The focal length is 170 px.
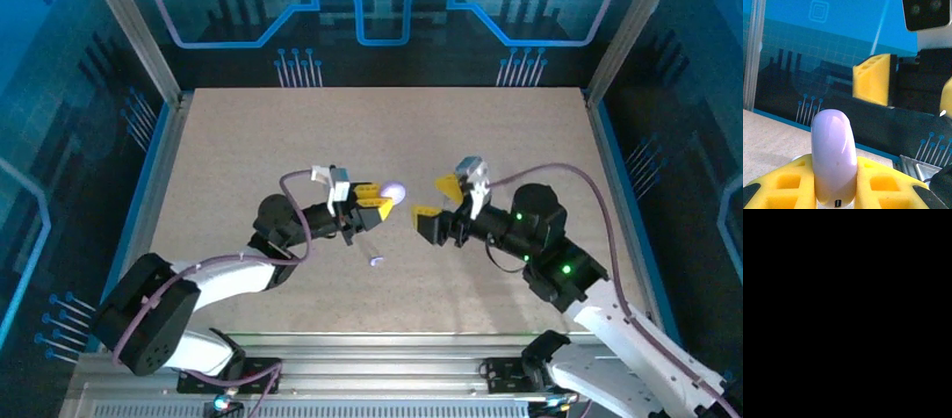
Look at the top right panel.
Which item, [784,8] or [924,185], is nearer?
[924,185]

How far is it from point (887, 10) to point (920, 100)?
0.55 meters

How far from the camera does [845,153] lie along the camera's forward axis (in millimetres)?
71

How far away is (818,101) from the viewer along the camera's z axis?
2.406ft

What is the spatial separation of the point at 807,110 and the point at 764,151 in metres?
0.29

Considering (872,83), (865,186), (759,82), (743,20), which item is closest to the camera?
(865,186)

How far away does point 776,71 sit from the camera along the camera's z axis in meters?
0.74

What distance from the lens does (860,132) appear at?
0.73m

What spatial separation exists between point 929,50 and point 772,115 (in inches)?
29.66

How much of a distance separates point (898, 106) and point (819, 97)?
55.2 centimetres

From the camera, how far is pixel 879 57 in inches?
7.29

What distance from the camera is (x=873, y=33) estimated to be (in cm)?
64.3

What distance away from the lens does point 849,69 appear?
685mm

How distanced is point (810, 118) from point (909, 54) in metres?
0.48

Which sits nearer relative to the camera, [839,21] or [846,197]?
[846,197]

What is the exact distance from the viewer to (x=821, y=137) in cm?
7.3

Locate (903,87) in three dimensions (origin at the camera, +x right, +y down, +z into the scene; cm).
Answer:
(6.5, -2.0, 20.4)

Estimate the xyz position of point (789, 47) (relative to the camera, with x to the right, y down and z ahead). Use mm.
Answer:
(-248, -245, 704)

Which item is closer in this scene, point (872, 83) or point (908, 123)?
point (872, 83)

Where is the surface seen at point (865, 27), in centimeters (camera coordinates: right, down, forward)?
(6.7, -28.9, 64.2)

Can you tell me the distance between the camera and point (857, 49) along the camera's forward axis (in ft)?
2.18

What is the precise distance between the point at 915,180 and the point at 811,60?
0.69 m

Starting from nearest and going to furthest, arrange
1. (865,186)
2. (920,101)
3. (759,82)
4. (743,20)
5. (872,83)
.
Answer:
(865,186)
(872,83)
(920,101)
(743,20)
(759,82)
